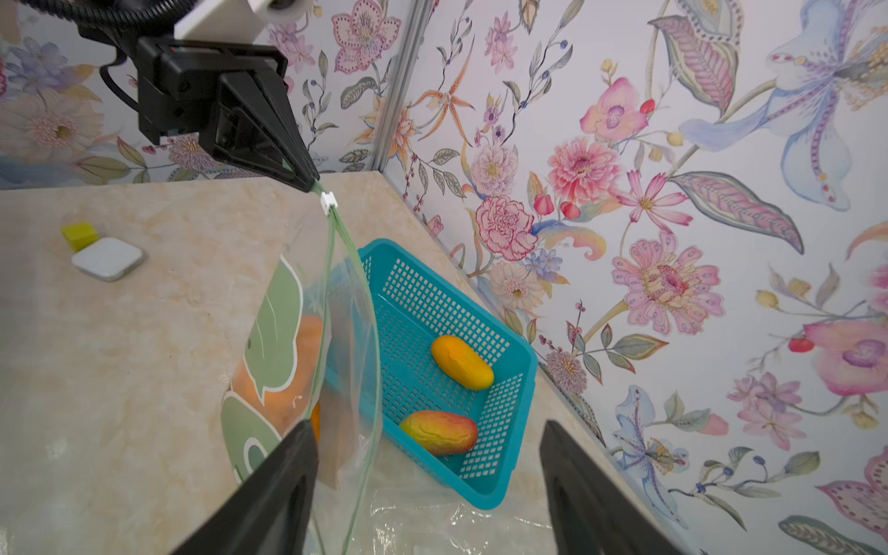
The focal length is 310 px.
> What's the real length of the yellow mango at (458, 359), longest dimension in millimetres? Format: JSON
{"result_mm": 114}
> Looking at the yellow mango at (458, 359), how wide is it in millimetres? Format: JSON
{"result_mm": 59}
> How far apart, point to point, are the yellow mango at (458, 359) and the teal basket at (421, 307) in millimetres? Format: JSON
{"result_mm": 117}
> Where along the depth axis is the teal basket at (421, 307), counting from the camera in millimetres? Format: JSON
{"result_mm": 590}
